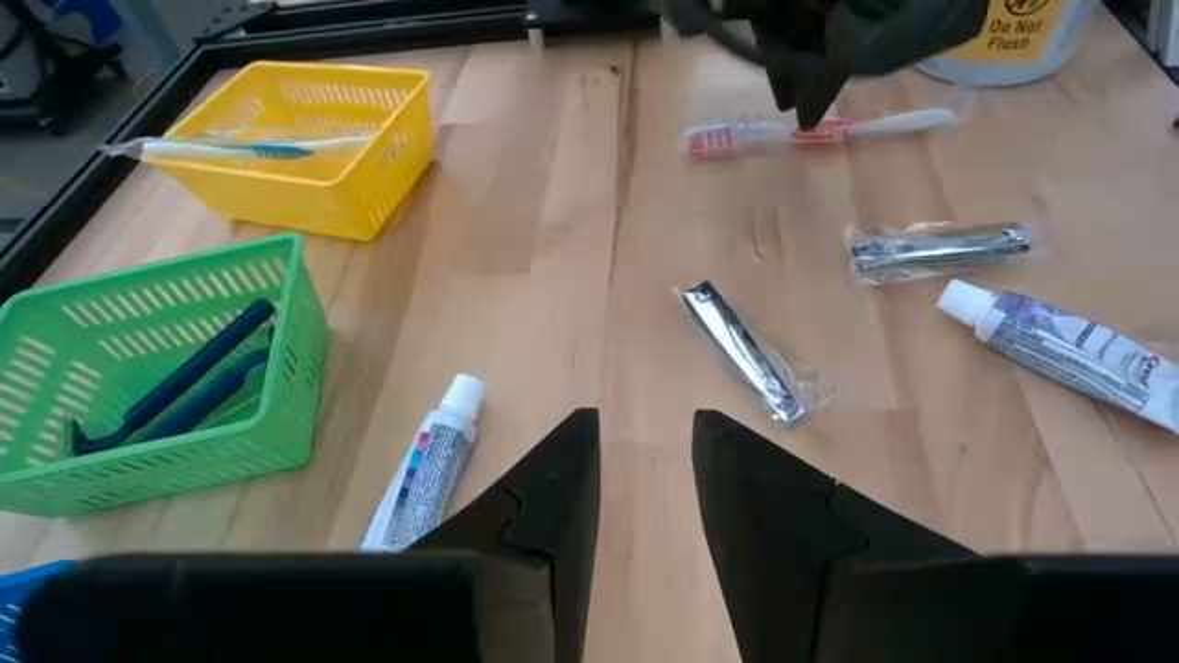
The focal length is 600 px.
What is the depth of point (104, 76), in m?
2.53
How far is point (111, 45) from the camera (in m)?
2.56
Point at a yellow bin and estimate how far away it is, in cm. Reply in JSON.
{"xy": [334, 192], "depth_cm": 32.8}
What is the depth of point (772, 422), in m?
0.26
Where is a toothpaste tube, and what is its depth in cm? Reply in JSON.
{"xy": [1074, 350], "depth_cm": 24.2}
